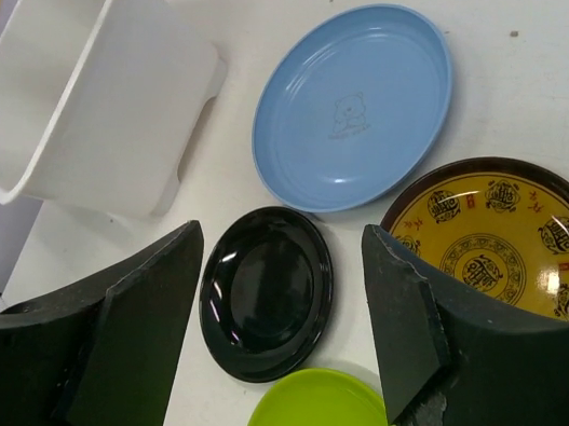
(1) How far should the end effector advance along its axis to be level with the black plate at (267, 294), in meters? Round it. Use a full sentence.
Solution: Measured along the approach axis, the fingertips are short of the black plate at (267, 294) by 0.08 meters.
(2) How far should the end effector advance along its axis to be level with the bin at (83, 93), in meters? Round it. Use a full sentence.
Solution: Measured along the approach axis, the fingertips are short of the bin at (83, 93) by 0.23 meters.
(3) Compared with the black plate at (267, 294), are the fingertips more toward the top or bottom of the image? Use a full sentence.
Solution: The fingertips are nearer the top of the image than the black plate at (267, 294).
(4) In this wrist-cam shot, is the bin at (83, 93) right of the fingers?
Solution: no
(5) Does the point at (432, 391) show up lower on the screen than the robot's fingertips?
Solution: Yes.
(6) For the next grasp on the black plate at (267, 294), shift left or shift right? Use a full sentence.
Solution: The lateral correction needed for the black plate at (267, 294) is to the left.
